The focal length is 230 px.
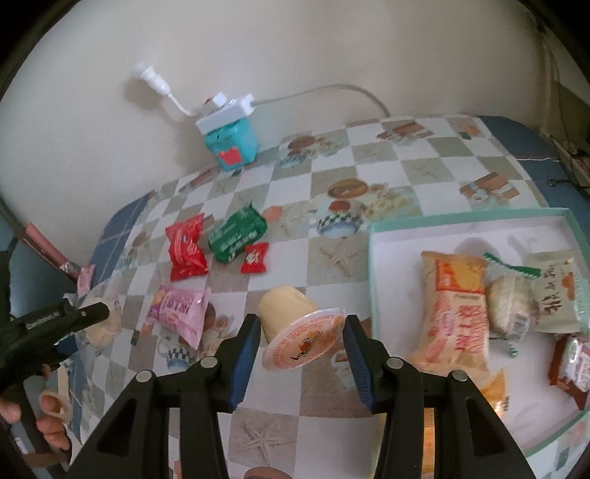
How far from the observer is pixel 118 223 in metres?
0.527

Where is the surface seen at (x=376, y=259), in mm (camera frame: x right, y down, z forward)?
(75, -1, 211)

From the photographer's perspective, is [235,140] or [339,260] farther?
[235,140]

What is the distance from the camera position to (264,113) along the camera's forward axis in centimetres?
37.9

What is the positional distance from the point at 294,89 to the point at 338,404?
47.2 centimetres

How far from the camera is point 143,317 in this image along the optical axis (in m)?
0.276

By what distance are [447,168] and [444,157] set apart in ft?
0.095

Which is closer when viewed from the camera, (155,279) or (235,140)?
(155,279)

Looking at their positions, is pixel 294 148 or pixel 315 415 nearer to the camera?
pixel 315 415

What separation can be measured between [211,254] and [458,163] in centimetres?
37.7

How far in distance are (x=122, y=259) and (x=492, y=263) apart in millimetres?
617

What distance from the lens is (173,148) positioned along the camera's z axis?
17.14 inches

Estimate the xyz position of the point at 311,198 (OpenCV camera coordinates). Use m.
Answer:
(0.016, -0.081, 0.292)

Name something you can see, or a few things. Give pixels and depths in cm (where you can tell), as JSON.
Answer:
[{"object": "pink packet", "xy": [181, 310], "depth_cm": 21.7}, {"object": "red packet", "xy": [186, 254], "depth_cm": 26.6}, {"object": "teal-rimmed box", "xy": [372, 265]}, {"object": "bun", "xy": [101, 330]}, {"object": "teal carton", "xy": [232, 146], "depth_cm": 36.6}, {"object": "orange packet", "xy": [457, 313], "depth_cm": 12.8}]

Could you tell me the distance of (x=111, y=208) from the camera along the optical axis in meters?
0.587

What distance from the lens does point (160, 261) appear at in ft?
1.096

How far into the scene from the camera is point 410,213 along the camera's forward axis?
23.0 centimetres

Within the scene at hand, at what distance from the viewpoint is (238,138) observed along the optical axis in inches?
13.97
